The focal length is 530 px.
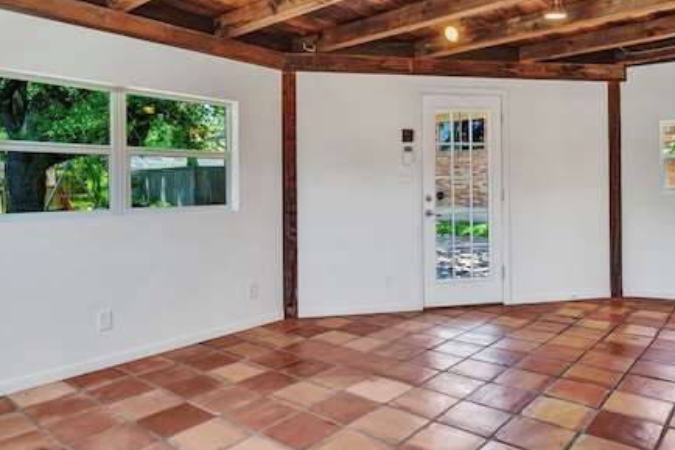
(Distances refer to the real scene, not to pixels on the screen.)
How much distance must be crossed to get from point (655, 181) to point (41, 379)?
5181 mm

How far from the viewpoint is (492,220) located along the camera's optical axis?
4869 mm

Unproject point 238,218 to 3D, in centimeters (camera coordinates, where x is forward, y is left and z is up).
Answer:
(421, 76, 6)

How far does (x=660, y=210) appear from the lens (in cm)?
487

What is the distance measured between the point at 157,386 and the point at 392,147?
104 inches

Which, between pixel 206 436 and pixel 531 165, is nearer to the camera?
pixel 206 436

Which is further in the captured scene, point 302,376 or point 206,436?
point 302,376

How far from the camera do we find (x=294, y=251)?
4.57m

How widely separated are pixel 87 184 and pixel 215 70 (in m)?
1.22

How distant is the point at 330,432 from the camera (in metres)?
2.54

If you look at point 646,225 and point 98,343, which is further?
point 646,225

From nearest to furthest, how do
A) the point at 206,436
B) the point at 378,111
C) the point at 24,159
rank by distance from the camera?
the point at 206,436 → the point at 24,159 → the point at 378,111

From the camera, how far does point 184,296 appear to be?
12.8 feet

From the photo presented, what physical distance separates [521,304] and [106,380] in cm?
348

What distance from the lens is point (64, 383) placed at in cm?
326

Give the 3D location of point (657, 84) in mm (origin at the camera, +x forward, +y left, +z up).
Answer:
(4796, -3043, 1332)

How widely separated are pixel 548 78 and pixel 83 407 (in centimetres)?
448

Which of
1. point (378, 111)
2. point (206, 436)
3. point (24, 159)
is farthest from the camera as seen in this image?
point (378, 111)

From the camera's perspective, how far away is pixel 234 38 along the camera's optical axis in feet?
13.2

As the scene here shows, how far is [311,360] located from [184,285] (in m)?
1.09

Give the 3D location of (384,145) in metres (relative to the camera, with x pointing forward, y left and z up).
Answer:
(4.63, -0.42, 0.70)

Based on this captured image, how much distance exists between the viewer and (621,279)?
5.06m

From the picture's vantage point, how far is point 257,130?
428 cm
